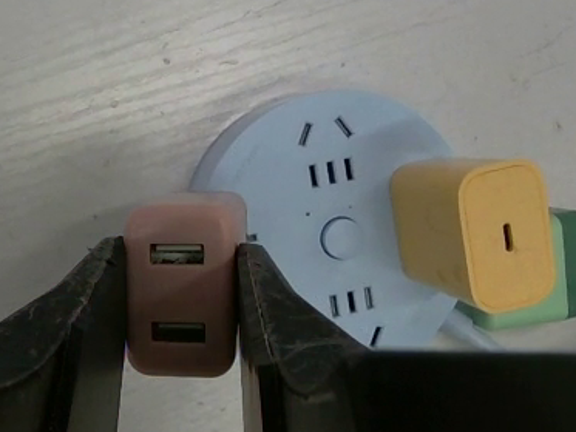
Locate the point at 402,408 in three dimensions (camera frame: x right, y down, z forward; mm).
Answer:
(6, 10, 34)

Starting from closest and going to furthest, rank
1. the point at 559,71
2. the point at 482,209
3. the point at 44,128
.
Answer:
the point at 482,209
the point at 44,128
the point at 559,71

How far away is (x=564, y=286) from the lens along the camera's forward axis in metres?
0.240

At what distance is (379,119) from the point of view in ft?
0.684

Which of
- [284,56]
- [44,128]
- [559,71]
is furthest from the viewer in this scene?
[559,71]

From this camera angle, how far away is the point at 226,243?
0.436 feet

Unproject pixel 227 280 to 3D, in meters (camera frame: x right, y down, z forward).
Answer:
(-0.013, 0.014, 0.131)

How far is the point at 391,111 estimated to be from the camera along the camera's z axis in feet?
0.688

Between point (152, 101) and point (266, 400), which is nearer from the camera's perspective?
point (266, 400)

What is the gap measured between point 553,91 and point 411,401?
0.257 meters

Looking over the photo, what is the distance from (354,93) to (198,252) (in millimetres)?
97

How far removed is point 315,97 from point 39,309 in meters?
0.132

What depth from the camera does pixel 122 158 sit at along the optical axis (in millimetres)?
213

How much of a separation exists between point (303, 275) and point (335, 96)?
61 millimetres

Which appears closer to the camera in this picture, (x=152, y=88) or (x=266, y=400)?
(x=266, y=400)

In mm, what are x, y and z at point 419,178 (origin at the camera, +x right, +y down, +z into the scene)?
(40, -12, 196)

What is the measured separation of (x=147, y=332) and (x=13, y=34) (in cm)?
15.4

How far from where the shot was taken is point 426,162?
0.203 meters

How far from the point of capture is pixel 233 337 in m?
0.087

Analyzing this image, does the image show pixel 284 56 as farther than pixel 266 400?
Yes

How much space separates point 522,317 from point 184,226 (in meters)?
0.155

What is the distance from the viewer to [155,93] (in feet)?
0.701

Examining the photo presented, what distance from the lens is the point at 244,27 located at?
0.221m
